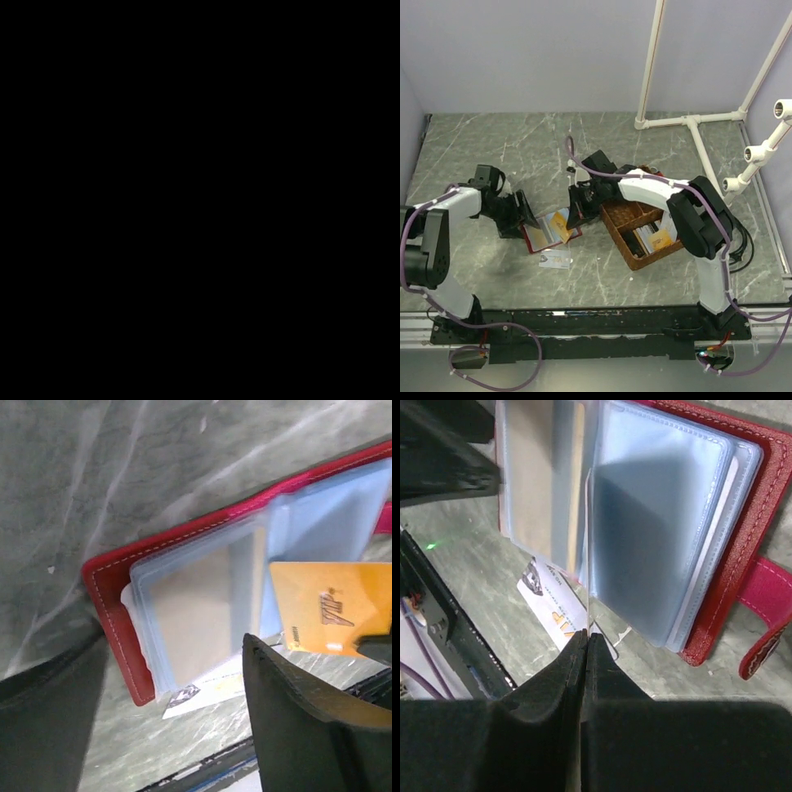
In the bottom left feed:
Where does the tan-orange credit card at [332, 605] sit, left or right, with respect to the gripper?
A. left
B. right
B
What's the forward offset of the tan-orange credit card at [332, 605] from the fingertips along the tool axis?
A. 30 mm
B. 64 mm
A
